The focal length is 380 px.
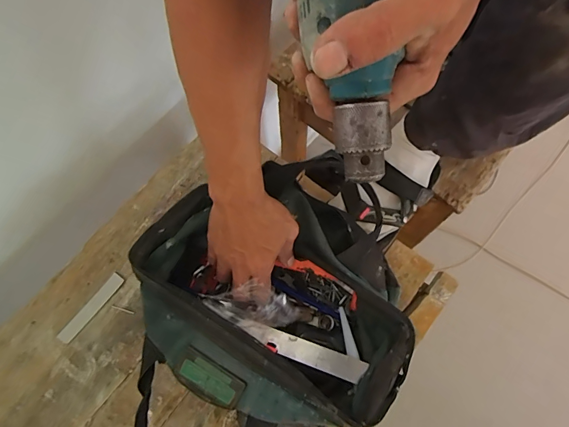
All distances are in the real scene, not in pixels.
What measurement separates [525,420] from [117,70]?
147.2 centimetres

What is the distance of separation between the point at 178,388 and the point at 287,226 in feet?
0.882

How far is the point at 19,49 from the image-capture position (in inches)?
15.07

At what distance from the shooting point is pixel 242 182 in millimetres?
369

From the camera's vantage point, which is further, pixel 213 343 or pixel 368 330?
pixel 368 330

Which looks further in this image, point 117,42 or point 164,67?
point 164,67

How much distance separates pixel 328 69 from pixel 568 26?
0.236 m

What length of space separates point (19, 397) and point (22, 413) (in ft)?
0.068

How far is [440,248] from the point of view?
119.9 cm

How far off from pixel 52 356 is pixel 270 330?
0.303 metres

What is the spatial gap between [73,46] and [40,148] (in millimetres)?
141

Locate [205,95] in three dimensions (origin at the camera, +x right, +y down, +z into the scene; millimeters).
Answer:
(-64, -95, 305)

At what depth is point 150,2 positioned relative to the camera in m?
0.516

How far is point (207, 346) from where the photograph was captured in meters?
0.417

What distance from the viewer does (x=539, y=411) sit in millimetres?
1201

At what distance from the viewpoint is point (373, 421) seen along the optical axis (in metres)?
0.386

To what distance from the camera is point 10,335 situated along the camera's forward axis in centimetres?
51.6

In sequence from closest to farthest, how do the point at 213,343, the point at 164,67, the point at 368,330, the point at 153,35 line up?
the point at 213,343, the point at 368,330, the point at 153,35, the point at 164,67

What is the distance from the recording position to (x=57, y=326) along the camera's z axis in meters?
0.525

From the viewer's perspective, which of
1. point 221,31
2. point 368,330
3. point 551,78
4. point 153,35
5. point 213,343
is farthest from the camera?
point 153,35

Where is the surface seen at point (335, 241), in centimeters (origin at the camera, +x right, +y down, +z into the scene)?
(6.6, 3.6, 48.7)

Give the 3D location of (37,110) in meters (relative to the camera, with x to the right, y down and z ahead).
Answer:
(-0.295, -0.123, 0.450)
